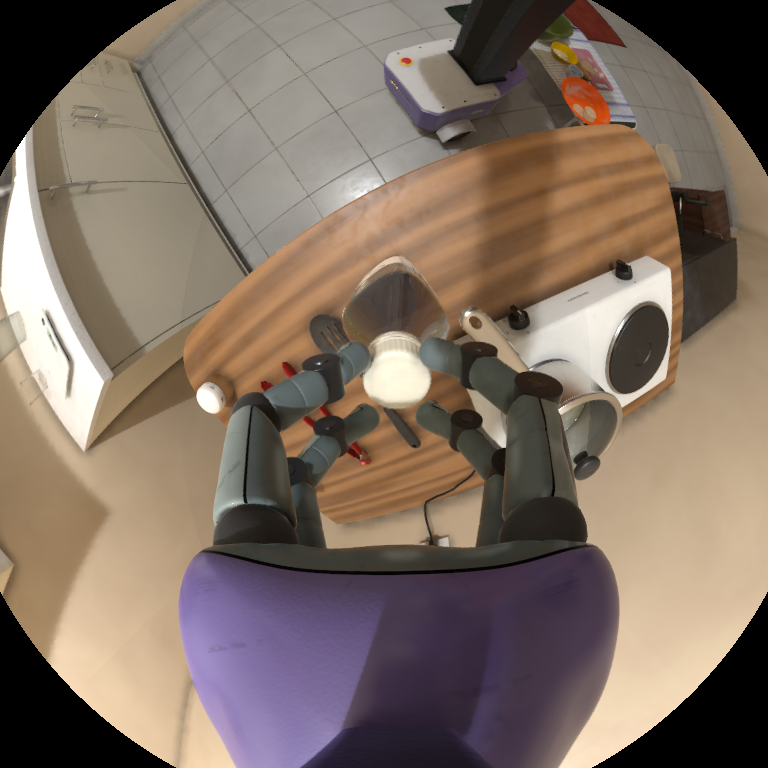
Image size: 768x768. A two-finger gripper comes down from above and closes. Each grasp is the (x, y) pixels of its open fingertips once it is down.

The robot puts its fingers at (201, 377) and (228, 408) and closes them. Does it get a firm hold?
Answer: Yes

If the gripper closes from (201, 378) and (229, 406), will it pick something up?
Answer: Yes

